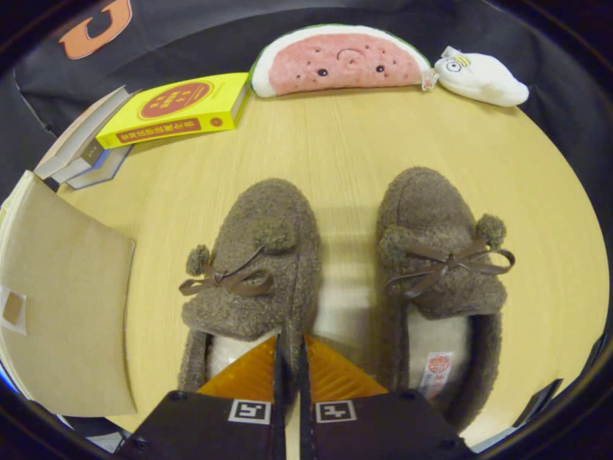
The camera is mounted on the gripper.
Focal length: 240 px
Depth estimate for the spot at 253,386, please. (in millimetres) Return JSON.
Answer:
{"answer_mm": 80}
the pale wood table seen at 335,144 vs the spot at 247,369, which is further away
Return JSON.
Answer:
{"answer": "pale wood table seen at 335,144"}
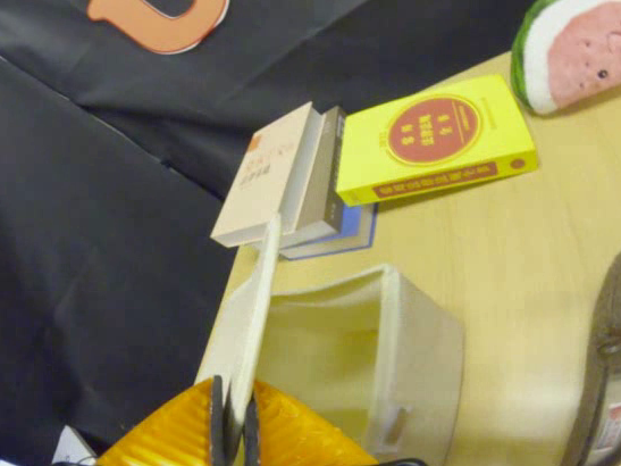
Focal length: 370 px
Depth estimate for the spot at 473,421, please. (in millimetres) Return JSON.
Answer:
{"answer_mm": 280}
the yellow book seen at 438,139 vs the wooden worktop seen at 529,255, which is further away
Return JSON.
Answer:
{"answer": "yellow book"}
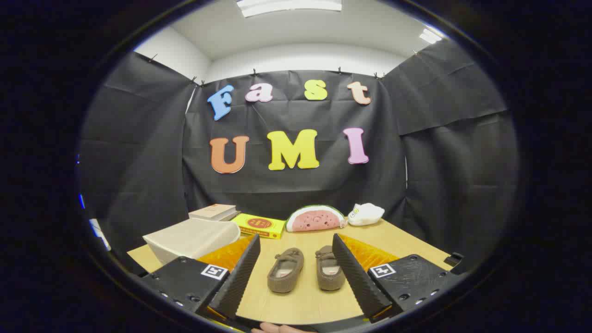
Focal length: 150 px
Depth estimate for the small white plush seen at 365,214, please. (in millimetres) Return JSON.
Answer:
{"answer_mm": 672}
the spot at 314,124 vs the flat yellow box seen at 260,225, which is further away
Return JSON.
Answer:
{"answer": "spot at 314,124"}
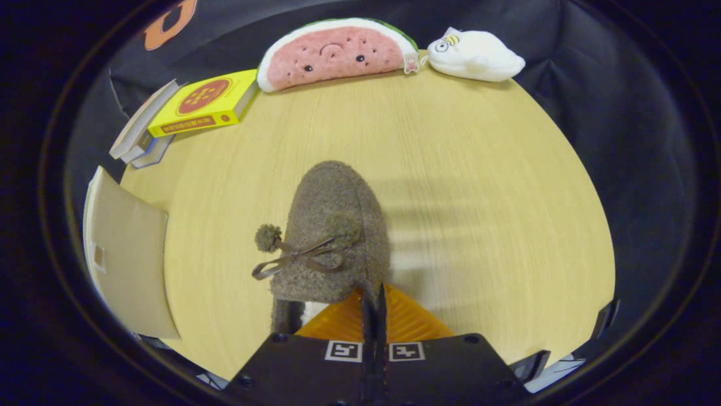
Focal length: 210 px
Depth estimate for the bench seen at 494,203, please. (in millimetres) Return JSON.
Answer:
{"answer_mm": 207}
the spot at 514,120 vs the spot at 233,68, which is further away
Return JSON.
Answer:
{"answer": "spot at 233,68"}
